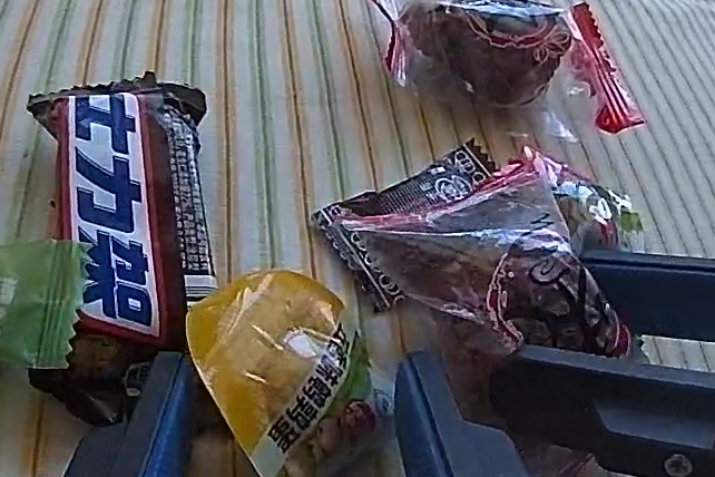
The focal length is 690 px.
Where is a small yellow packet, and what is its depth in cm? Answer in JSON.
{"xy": [287, 372], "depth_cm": 11.2}
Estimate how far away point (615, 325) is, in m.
0.120
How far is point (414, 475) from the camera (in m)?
0.098
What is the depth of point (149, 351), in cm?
11.6
